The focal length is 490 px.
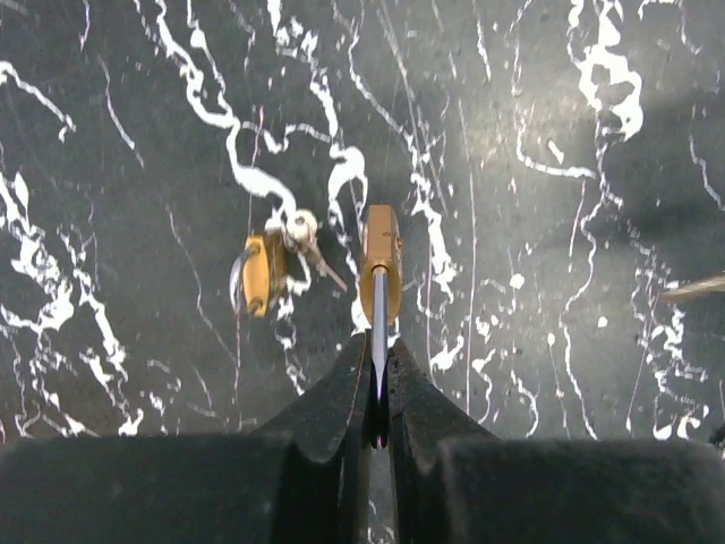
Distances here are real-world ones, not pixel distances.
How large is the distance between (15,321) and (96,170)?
0.104m

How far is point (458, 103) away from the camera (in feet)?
0.740

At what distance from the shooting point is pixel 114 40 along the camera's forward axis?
0.784ft

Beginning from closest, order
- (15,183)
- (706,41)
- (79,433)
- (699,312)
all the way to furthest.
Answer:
(706,41) → (699,312) → (15,183) → (79,433)

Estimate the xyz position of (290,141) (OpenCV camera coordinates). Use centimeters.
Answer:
(-3.4, -6.3, 24.0)

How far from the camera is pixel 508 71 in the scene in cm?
21.9

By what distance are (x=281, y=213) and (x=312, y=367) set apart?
0.085 meters

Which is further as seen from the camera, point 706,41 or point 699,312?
point 699,312

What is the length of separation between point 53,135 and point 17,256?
0.234 feet

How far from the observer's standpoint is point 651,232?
0.747 ft

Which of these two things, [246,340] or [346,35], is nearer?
[346,35]

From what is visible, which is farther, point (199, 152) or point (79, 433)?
point (79, 433)

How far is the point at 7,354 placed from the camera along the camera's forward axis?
0.955 ft

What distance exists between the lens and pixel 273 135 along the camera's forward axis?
0.240m

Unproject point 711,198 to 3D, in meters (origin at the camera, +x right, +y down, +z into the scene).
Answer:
(0.164, -0.034, 0.220)

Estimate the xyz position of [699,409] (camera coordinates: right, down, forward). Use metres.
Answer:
(0.177, 0.072, 0.246)

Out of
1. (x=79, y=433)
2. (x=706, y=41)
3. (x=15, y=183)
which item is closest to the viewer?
(x=706, y=41)

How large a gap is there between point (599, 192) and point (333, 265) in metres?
0.134

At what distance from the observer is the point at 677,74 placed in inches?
8.25

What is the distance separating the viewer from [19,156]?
260 mm

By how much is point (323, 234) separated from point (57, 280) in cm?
15.2

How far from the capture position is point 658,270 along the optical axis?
231 mm

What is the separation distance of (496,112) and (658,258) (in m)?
0.106
